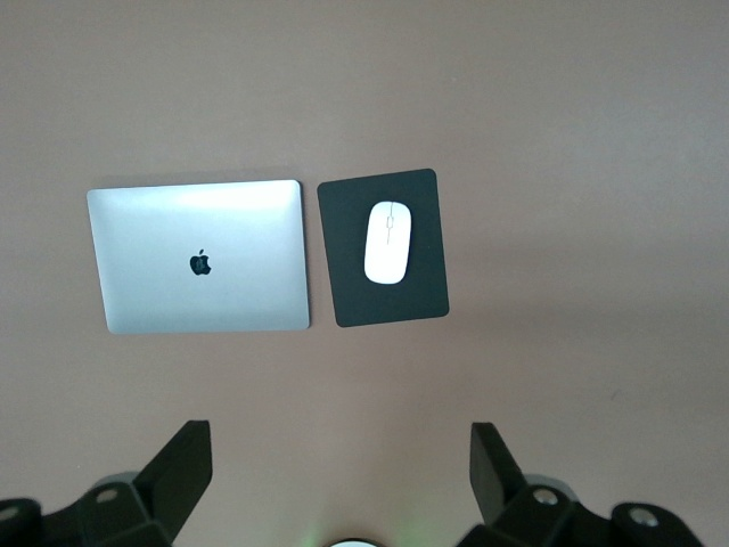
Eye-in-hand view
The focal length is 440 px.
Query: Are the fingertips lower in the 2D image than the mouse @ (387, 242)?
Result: yes
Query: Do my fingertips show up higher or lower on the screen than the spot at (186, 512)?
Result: higher
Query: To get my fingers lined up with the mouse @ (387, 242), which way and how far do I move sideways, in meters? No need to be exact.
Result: 0.04 meters to the right
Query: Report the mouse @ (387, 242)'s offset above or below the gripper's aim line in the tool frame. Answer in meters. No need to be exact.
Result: 0.07 meters up
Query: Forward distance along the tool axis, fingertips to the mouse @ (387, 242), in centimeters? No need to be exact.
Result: 44 centimeters
